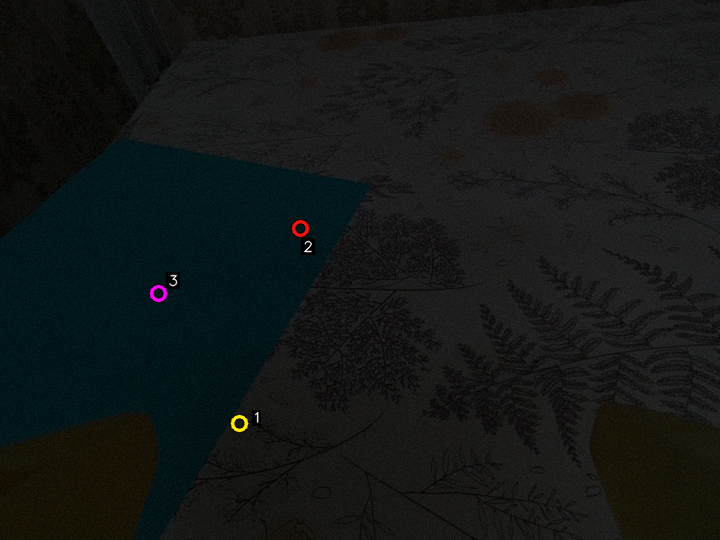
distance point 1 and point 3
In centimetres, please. 8.5
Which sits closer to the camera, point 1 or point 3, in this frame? point 1
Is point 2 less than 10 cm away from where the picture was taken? No
